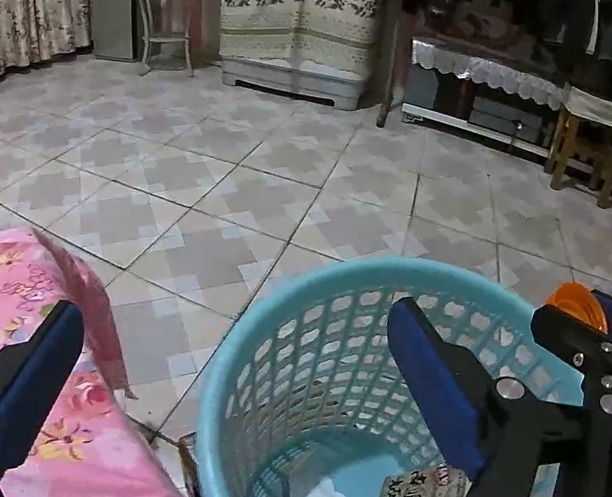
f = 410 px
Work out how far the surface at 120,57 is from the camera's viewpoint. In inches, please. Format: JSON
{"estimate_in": 88.6}
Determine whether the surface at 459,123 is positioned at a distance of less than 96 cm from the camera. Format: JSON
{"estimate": false}
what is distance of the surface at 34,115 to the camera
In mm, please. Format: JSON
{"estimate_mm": 1506}
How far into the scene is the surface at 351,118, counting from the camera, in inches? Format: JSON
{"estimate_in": 72.4}
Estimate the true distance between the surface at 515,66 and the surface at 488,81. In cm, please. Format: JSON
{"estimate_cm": 18.4}
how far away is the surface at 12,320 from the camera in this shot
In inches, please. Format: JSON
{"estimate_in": 8.5}
